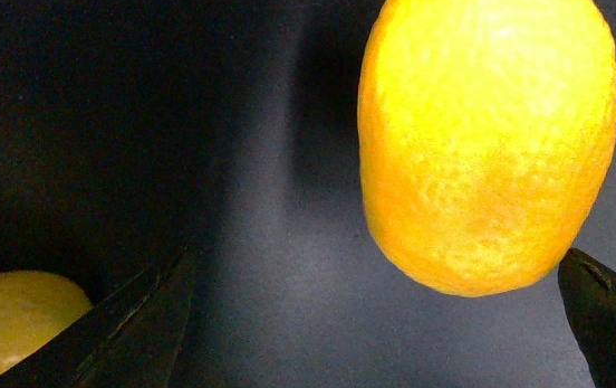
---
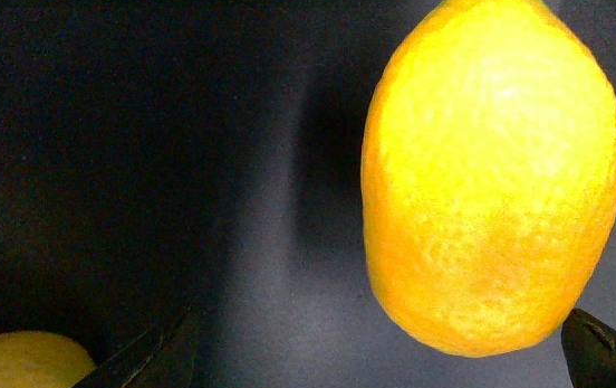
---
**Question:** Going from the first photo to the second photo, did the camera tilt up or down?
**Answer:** up

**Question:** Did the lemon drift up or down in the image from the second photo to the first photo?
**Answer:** up

